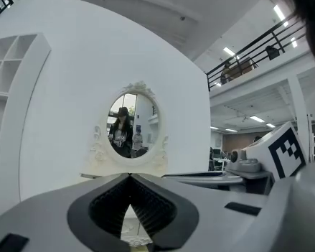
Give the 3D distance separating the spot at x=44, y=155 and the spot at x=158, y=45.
164.1 cm
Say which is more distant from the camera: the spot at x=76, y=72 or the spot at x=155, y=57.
the spot at x=155, y=57
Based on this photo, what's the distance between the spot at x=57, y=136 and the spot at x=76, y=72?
58.9 cm
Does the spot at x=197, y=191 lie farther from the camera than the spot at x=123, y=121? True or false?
false
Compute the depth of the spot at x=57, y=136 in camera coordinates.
62.4 cm
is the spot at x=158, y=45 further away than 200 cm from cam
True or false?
false
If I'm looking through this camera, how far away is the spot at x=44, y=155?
55.3 cm
